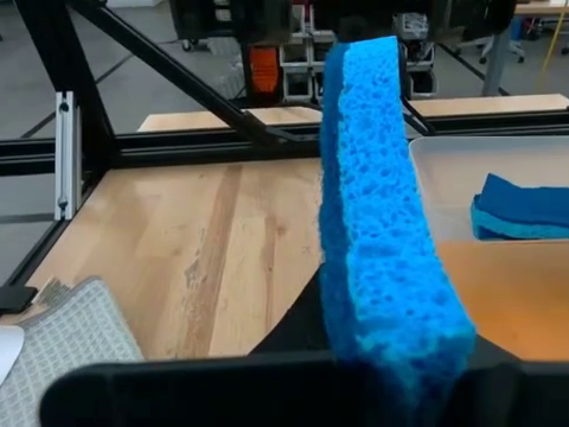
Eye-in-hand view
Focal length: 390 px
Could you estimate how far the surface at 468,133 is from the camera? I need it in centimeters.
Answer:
52.9 centimeters
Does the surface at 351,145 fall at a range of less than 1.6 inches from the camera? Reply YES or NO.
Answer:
NO
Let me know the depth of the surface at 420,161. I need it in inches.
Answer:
14.4 inches
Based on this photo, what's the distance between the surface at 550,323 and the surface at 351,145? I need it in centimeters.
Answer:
29.8 centimeters
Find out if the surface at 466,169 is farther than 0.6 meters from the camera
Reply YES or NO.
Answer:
NO
